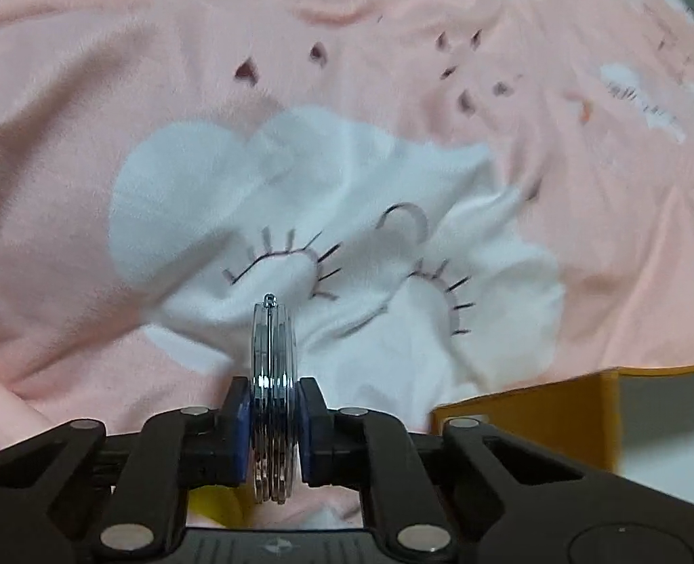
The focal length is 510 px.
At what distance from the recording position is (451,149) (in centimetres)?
23.9

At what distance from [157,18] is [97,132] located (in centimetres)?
5.8

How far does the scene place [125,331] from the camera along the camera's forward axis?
18.6 centimetres

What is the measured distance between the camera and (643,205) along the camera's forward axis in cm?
34.3

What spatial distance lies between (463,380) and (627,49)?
2.104 feet

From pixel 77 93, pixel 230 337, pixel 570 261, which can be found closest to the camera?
pixel 77 93

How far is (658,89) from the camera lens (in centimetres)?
59.0

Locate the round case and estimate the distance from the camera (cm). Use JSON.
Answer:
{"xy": [273, 400], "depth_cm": 13.6}

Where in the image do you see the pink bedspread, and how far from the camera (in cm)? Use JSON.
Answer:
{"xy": [4, 123], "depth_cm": 12.9}

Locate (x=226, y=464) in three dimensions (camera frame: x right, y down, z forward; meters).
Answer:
(-0.023, 0.036, 0.094)

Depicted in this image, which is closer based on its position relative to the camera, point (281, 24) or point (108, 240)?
point (108, 240)

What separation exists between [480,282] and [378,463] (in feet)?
0.580

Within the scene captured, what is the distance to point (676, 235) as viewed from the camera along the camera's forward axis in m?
0.363

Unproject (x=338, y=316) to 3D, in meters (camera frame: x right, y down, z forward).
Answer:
(-0.004, 0.015, 0.223)

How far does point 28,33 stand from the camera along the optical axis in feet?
0.479

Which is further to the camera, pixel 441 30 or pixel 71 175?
pixel 441 30

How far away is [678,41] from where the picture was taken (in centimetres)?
78.8

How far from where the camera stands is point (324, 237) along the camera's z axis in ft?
0.710

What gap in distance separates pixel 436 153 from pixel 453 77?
8.0 cm
